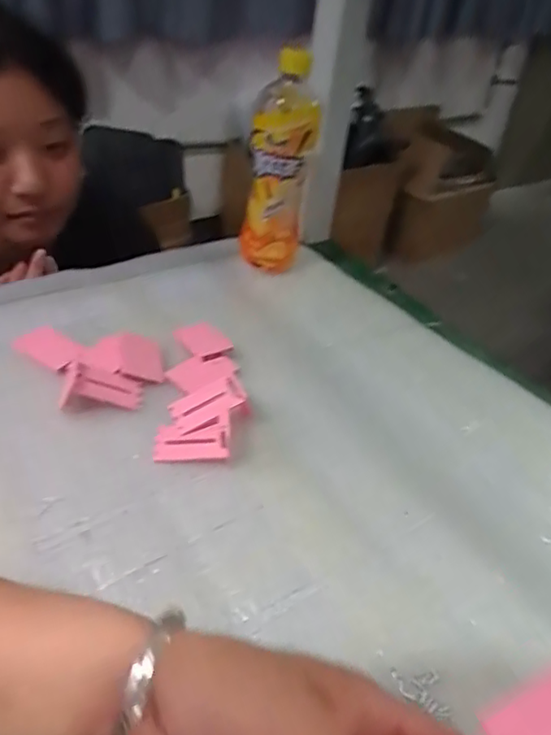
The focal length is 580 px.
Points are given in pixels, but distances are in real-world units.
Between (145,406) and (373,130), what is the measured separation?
2231 millimetres

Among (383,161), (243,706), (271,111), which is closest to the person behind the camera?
(243,706)

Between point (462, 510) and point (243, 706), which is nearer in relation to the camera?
point (243, 706)

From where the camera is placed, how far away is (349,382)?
0.520 metres

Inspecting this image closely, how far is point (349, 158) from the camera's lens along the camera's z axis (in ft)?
7.886

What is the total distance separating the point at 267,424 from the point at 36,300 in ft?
0.906

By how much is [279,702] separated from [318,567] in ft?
0.596

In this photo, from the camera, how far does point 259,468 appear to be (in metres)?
0.420

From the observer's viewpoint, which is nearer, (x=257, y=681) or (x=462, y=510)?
(x=257, y=681)

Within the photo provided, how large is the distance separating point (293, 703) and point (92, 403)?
1.012 ft

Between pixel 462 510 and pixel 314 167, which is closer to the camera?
pixel 462 510

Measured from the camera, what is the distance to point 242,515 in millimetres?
388

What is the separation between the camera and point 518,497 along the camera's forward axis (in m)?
0.431

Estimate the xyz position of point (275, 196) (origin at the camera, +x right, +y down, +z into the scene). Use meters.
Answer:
(0.000, -0.182, 0.612)

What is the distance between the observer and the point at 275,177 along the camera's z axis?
0.599 meters

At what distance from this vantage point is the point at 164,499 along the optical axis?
395 mm

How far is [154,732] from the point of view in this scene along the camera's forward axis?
0.190 meters

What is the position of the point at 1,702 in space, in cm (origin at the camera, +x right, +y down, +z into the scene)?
(-9.8, 12.0, 20.6)

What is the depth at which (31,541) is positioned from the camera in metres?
0.359

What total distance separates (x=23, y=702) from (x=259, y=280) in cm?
50.4

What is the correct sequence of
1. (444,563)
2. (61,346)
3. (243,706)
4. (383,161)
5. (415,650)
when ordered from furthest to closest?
(383,161) → (61,346) → (444,563) → (415,650) → (243,706)

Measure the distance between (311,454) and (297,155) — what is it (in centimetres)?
32.2

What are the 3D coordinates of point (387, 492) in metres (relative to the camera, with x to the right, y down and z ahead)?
(0.082, 0.092, 0.424)
